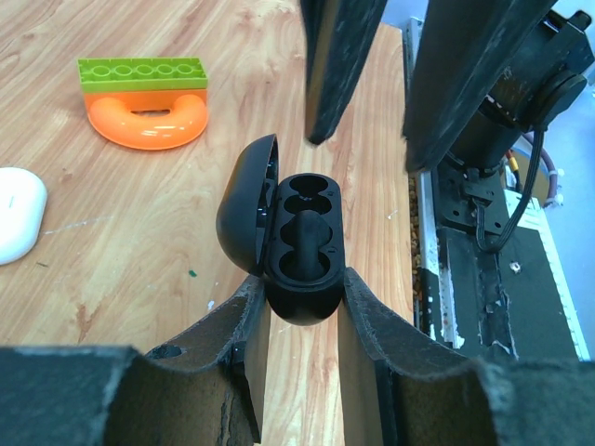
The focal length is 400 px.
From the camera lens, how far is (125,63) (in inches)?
12.99

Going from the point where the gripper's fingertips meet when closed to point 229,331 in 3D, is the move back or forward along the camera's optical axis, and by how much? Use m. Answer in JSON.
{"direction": "back", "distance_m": 0.063}

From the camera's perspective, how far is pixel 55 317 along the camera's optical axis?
22.8cm

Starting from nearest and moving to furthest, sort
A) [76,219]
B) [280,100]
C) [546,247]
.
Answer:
1. [76,219]
2. [546,247]
3. [280,100]

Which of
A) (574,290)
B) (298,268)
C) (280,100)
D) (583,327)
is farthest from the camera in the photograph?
(280,100)

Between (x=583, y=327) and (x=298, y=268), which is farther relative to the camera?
(x=583, y=327)

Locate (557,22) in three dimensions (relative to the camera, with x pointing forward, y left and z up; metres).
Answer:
(0.279, -0.186, 0.143)

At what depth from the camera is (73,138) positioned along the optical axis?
0.311 m

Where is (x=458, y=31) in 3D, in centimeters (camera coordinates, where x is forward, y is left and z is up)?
(9.1, -3.7, 4.4)

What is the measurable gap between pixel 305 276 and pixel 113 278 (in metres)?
0.179

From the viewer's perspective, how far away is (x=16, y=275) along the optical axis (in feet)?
0.779

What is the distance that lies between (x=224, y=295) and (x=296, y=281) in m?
0.158

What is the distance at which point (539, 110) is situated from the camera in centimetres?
30.1

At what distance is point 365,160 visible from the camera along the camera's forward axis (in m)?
0.373

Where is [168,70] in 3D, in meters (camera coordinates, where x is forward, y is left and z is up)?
(0.338, 0.107, 0.127)

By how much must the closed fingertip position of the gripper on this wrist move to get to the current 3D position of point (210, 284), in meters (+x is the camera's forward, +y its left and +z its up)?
(0.112, 0.059, -0.021)

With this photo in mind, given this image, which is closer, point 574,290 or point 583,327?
point 583,327

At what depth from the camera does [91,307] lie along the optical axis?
9.30 inches

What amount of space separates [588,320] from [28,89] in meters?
0.490

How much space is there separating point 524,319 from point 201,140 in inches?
11.53

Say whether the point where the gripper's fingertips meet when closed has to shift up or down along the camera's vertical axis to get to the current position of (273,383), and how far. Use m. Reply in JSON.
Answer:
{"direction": "down", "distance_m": 0.074}

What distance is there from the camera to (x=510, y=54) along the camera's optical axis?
85 millimetres

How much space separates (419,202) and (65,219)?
27.9 centimetres

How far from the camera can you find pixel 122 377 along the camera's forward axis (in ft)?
0.109

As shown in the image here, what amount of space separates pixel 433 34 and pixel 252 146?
0.213ft

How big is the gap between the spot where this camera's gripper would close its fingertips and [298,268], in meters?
0.035

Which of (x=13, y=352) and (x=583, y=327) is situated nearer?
(x=13, y=352)
